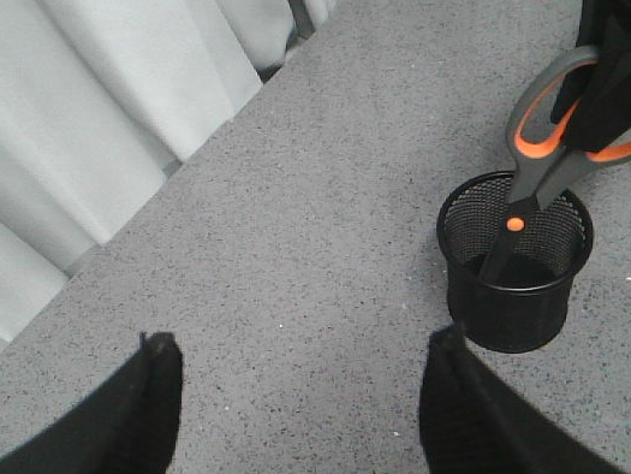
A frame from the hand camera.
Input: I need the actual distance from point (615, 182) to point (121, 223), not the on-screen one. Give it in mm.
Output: About 427 mm.
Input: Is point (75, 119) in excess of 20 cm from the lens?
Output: Yes.
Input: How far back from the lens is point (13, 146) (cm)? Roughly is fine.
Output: Estimated at 44 cm.
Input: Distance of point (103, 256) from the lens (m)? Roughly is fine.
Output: I'd say 0.54 m.
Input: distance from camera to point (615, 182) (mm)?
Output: Approximately 478 mm.
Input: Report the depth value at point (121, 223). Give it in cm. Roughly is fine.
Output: About 55 cm from the camera.
